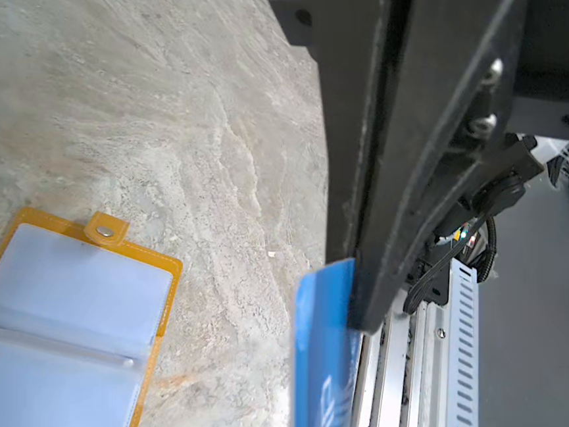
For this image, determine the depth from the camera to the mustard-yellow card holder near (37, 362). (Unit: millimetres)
271 millimetres
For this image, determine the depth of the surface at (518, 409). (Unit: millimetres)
412 millimetres
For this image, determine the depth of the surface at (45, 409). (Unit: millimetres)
260 millimetres
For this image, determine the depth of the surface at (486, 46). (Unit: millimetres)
87 millimetres
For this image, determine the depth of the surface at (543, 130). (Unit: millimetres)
134 millimetres
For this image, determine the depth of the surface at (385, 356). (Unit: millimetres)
380 millimetres
